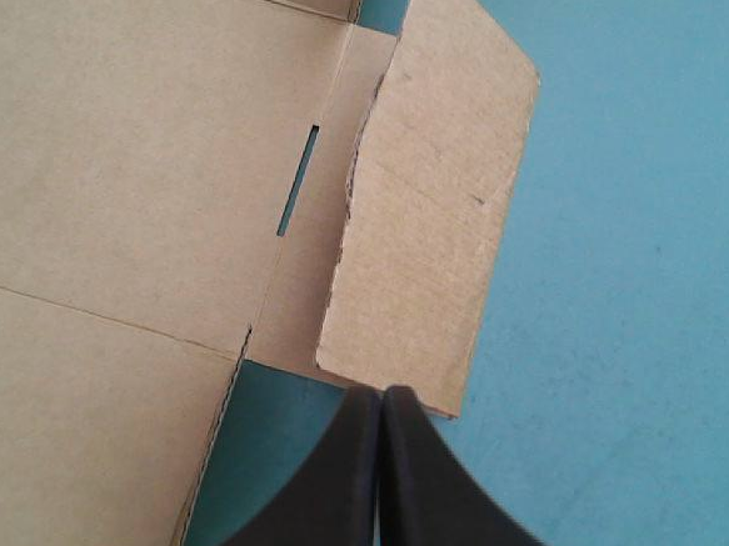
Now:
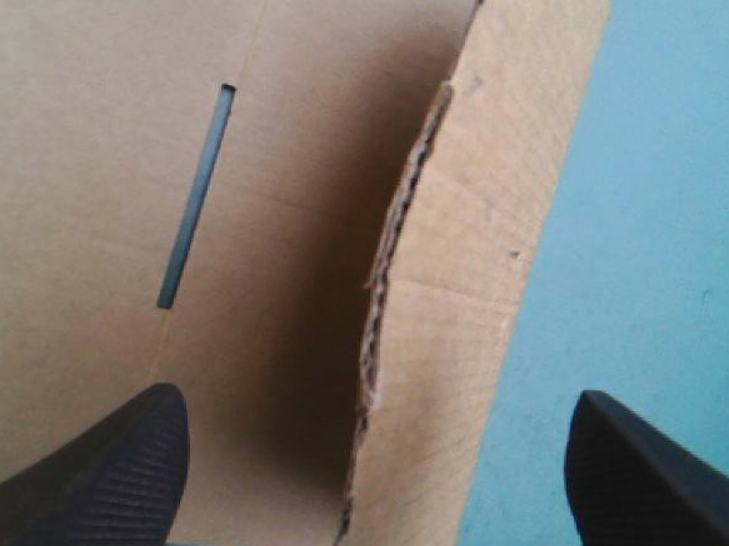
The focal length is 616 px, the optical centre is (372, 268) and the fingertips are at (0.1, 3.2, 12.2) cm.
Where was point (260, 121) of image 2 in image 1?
[331, 141]
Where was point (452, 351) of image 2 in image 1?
[420, 225]
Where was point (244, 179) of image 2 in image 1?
[322, 171]
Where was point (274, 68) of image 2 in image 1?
[339, 115]
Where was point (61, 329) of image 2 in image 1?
[230, 243]
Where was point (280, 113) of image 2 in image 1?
[341, 136]
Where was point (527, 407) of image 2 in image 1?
[514, 320]
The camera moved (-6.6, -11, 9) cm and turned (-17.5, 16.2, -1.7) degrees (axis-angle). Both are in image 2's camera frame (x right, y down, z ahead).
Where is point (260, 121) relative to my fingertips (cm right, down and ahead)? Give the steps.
Match in image 1: (331, 141)
Lens distortion: small
With the camera's turn undone = (331, 141) rotated by (17.5, -16.2, 1.7) degrees = (137, -98)
Shift in y = -98 − 121 = -219 px
Pixels from centre = -98 − 268 = -366 px
Depth = (focal length × move down − pixels from centre × move ahead) ÷ shift = (616 × (-11) − (-366) × 9) ÷ (-219) = (-6776 − (-3294)) ÷ (-219) = -3482 ÷ (-219) = 15.9 cm
Right of the camera = (x − centre x) × depth ÷ focal length = (260 − 372) × 15.9 ÷ 616 = -2.9 cm
Down from the camera = (y − centre y) × depth ÷ focal length = (121 − 268) × 15.9 ÷ 616 = -3.8 cm
From the fingertips = (right, down, depth) − fingertips = (-2.9, -3.8, 15.9) − (0.1, 3.2, 12.2) = (-3.0, -7.0, 3.7) cm
Is that point where the fingertips would close? no
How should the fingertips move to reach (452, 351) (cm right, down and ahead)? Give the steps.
Match in image 1: (420, 225)
Lens distortion: small
With the camera's turn undone = (420, 225) rotated by (17.5, -16.2, 1.7) degrees = (244, 20)
Shift in y = 20 − 351 = -331 px
Pixels from centre = 20 − 268 = -248 px
Depth = (focal length × move down − pixels from centre × move ahead) ÷ shift = (616 × (-11) − (-248) × 9) ÷ (-331) = (-6776 − (-2232)) ÷ (-331) = -4544 ÷ (-331) = 13.7 cm
Right of the camera = (x − centre x) × depth ÷ focal length = (452 − 372) × 13.7 ÷ 616 = 1.8 cm
Down from the camera = (y − centre y) × depth ÷ focal length = (351 − 268) × 13.7 ÷ 616 = 1.8 cm
From the fingertips = (right, down, depth) − fingertips = (1.8, 1.8, 13.7) − (0.1, 3.2, 12.2) = (1.7, -1.4, 1.5) cm
Is that point where the fingertips would close? no
